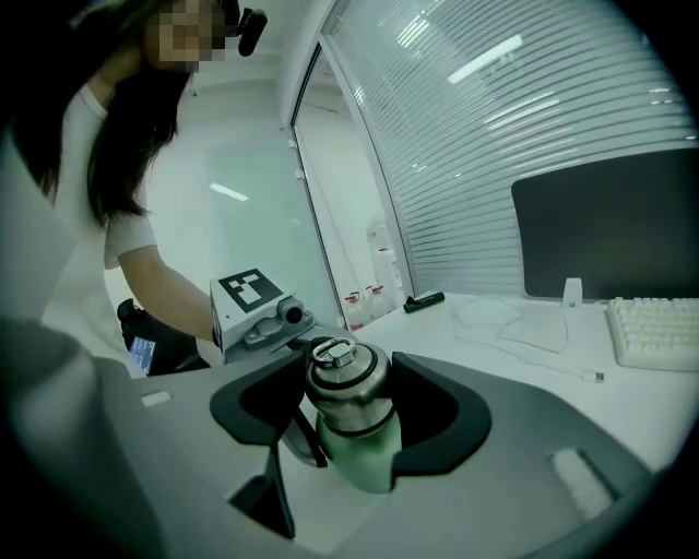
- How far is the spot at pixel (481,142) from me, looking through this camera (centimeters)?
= 25.3
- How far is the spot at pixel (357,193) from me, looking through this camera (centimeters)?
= 177.2
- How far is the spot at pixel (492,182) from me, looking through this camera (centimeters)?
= 27.5
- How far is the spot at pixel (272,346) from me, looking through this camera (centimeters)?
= 13.7
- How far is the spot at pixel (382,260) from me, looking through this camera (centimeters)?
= 176.7
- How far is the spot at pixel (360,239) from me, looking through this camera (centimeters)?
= 178.7
